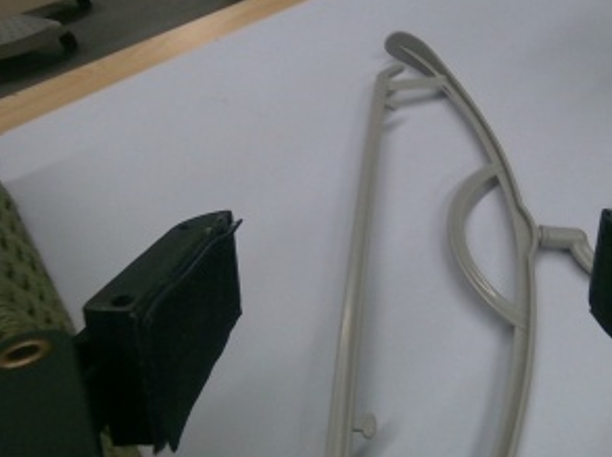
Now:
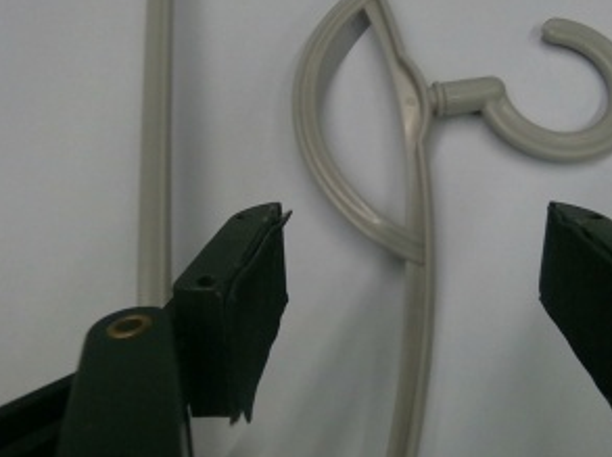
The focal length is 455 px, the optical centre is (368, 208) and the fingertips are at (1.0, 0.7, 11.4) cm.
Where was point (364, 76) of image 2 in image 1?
[492, 217]
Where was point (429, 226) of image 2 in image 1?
[532, 308]
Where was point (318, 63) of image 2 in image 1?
[465, 200]
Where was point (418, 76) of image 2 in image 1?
[530, 218]
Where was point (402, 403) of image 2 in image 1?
[506, 423]
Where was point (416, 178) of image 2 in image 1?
[525, 278]
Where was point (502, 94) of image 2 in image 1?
[584, 240]
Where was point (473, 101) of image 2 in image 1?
[565, 240]
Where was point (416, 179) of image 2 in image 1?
[525, 279]
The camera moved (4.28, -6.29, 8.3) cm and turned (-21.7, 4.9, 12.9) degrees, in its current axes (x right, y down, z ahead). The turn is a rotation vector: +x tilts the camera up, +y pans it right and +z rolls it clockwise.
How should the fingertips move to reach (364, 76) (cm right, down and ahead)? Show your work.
In image 1: (492, 217)
Lens distortion: small
Corrected for the turn = (492, 217) rotated by (21.7, -4.9, -12.9) degrees = (437, 14)
Shift in x = 437 − 364 = 73 px
Pixels from centre = 437 − 368 = 69 px
Depth = (focal length × move right − pixels from centre × move ahead) ÷ shift = (455 × 4.28 − 69 × 8.3) ÷ 73 = (1947.4 − 572.7) ÷ 73 = 1374.7 ÷ 73 = 18.8 cm
Right of the camera = (x − centre x) × depth ÷ focal length = (364 − 368) × 18.8 ÷ 455 = -0.2 cm
Down from the camera = (y − centre y) × depth ÷ focal length = (76 − 208) × 18.8 ÷ 455 = -5.5 cm
From the fingertips = (right, down, depth) − fingertips = (-0.2, -5.5, 18.8) − (1.0, 0.7, 11.4) = (-1.2, -6.2, 7.4) cm
Between the fingers? no
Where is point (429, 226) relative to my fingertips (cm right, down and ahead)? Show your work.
In image 1: (532, 308)
Lens distortion: small
Corrected for the turn = (532, 308) rotated by (21.7, -4.9, -12.9) degrees = (488, 100)
Shift in y = 100 − 226 = -126 px
Pixels from centre = 100 − 208 = -108 px
Depth = (focal length × move down − pixels from centre × move ahead) ÷ shift = (455 × (-6.29) − (-108) × 8.3) ÷ (-126) = (-2861.95 − (-896.4)) ÷ (-126) = -1965.55 ÷ (-126) = 15.6 cm
Right of the camera = (x − centre x) × depth ÷ focal length = (429 − 368) × 15.6 ÷ 455 = 2.1 cm
Down from the camera = (y − centre y) × depth ÷ focal length = (226 − 208) × 15.6 ÷ 455 = 0.6 cm
From the fingertips = (right, down, depth) − fingertips = (2.1, 0.6, 15.6) − (1.0, 0.7, 11.4) = (1.1, -0.1, 4.2) cm
Between the fingers? no
